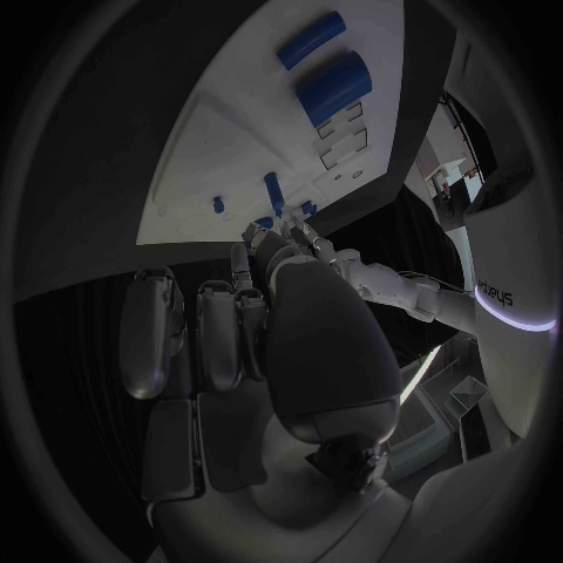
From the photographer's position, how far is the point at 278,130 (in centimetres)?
13.8

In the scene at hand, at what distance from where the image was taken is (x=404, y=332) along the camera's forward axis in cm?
102.2

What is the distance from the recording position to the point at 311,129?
14.9cm

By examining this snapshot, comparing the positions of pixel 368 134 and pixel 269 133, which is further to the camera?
pixel 368 134

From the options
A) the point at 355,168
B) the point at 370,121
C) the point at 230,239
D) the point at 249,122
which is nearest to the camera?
the point at 249,122

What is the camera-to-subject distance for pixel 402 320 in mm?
1032

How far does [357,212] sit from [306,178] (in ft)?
1.43

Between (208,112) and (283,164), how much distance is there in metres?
0.11

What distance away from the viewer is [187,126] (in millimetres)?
84

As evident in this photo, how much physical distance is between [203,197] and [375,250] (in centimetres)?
127.0

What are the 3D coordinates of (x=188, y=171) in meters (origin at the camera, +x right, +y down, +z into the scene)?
(-0.084, -0.083, 0.123)

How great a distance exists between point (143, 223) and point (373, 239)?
1.34m

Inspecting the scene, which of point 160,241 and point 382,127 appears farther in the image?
point 160,241

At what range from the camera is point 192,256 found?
34.6 cm

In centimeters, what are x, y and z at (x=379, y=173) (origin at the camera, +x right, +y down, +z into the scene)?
(24.6, -20.8, 30.1)

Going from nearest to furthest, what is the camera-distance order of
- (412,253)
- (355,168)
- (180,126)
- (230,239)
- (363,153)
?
(180,126)
(363,153)
(355,168)
(230,239)
(412,253)

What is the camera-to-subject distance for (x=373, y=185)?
367 mm

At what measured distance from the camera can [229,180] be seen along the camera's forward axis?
162 mm

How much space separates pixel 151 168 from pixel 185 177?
0.128 ft

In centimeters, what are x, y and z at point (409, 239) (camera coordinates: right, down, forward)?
(115.9, -28.7, 107.8)

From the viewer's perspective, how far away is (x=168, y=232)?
0.701ft

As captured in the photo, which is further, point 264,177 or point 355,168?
point 355,168

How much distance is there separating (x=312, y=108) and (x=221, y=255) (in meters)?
0.38
